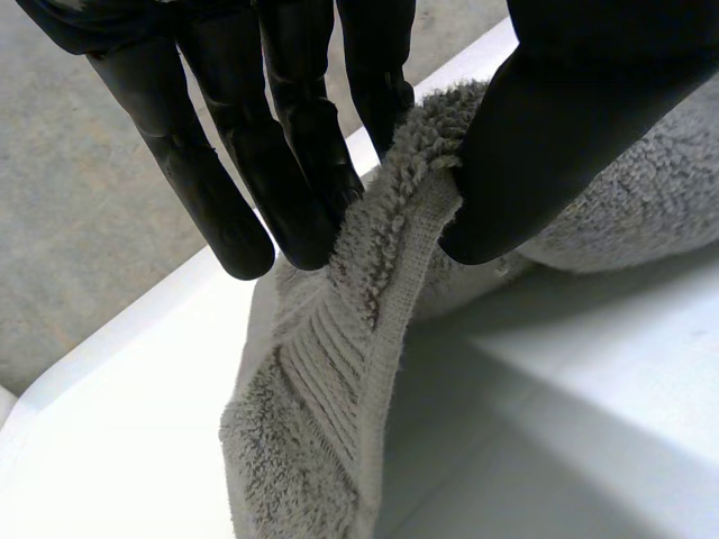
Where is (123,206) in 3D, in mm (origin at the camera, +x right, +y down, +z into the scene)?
(-307, -87, 567)

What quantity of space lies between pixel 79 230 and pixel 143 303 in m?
0.120

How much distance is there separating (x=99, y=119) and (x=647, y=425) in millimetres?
616

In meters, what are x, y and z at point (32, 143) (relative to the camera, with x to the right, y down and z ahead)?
(-0.385, -0.153, 0.511)

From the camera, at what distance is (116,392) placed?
395 millimetres

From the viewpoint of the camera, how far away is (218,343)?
14.55 inches

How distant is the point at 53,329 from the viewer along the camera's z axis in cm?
56.9

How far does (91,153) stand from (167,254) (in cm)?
15.4

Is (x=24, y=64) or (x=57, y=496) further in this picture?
(x=24, y=64)

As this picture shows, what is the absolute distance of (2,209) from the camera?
51.5 centimetres

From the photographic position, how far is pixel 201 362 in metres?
0.358

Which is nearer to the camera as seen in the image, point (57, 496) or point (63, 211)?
point (57, 496)

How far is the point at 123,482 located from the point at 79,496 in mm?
43

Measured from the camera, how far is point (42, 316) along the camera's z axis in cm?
56.0

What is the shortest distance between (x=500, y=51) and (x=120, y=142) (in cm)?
52.2

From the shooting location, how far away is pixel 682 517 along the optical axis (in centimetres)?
12.3

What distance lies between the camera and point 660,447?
0.138 metres

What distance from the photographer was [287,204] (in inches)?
4.95

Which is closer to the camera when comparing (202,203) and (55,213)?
(202,203)

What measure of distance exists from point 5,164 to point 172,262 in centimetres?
21.4

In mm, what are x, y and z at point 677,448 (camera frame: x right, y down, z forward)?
(98, 54, 135)

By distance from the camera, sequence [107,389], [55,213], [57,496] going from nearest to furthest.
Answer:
1. [57,496]
2. [107,389]
3. [55,213]

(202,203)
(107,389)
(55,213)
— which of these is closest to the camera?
(202,203)
